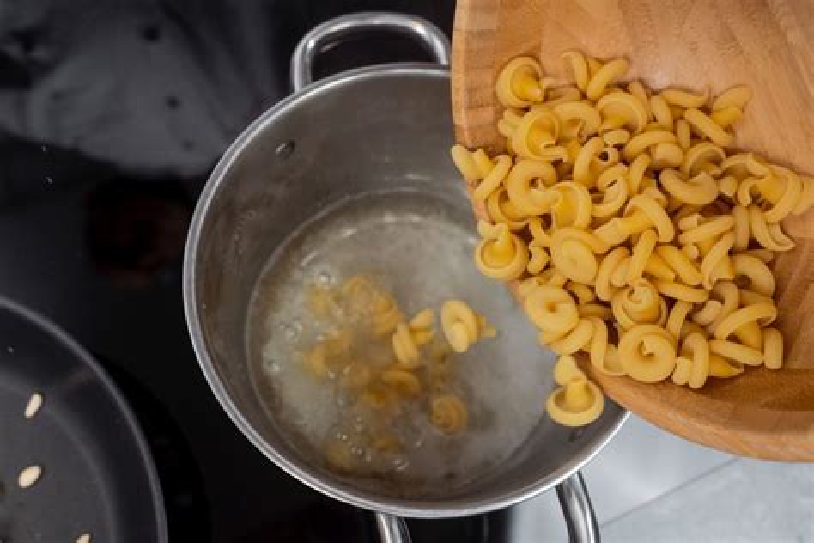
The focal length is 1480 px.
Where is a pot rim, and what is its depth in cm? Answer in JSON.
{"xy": [241, 420], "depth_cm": 62.1}
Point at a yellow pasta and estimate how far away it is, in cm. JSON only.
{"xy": [574, 396], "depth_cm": 63.6}
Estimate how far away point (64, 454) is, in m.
0.695
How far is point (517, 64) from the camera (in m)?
0.627
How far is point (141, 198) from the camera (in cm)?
73.8
